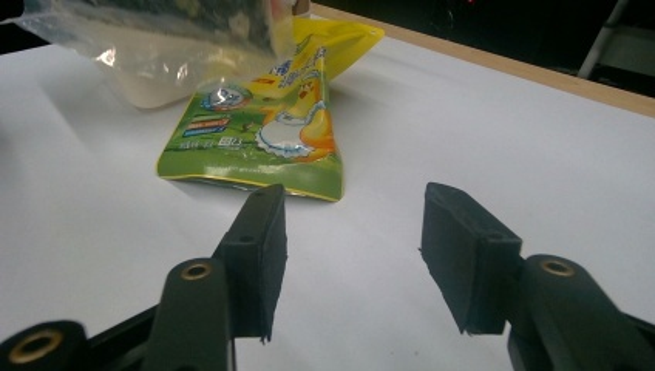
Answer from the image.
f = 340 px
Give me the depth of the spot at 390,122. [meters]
Maybe 0.302 meters.
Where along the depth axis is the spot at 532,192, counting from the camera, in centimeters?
I'd estimate 23.5 centimeters.
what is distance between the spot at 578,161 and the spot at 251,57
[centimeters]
Estimated: 27.8 centimeters.
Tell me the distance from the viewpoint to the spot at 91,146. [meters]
That's 0.286 meters.
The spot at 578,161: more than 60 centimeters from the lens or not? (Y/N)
N
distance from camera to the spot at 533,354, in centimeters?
Close to 6.2 centimeters.
